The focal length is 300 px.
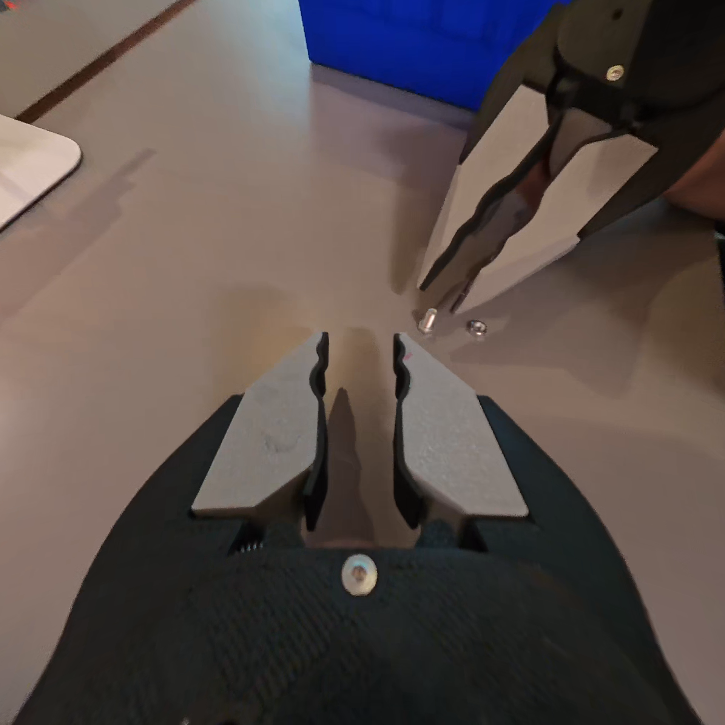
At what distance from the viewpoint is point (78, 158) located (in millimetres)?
253

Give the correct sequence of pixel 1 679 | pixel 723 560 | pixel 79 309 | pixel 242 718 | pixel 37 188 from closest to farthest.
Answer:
pixel 242 718 → pixel 1 679 → pixel 723 560 → pixel 79 309 → pixel 37 188

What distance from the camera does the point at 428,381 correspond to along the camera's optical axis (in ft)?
0.329

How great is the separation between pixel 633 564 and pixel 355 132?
1.205 ft

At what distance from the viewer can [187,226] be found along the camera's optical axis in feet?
0.760

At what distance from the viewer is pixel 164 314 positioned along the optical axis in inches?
7.92

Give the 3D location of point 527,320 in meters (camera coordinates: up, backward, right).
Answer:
(0.029, -0.206, 0.112)

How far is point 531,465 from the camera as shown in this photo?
0.072 meters

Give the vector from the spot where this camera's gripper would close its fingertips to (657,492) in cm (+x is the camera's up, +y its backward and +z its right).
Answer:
(-8.5, -1.1, 15.9)

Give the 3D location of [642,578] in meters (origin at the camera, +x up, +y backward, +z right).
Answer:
(-0.105, -0.148, 0.136)

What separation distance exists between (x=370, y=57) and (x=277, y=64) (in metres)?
0.103

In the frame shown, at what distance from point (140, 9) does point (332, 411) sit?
54.4 cm

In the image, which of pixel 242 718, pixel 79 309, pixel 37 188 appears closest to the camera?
pixel 242 718

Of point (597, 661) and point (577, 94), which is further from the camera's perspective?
point (577, 94)

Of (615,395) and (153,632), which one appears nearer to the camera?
(153,632)

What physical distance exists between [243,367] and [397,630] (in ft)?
0.551

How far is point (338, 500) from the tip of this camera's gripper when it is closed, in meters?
0.088

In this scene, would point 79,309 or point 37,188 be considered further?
point 37,188

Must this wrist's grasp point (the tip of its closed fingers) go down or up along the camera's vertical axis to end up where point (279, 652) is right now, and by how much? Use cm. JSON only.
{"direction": "down", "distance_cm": 5.4}

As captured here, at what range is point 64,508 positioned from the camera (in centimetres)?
15.5

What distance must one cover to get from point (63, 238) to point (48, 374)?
0.365 feet

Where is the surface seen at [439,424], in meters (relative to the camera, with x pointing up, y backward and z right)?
(-0.017, -0.084, 0.021)

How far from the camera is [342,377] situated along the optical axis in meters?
0.187

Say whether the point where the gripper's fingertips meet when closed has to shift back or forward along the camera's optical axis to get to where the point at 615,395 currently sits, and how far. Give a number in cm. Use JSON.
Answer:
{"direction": "forward", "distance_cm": 3.3}

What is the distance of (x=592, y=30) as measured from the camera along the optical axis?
0.128 meters

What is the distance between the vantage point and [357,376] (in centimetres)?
18.7

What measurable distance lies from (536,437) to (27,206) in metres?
0.398
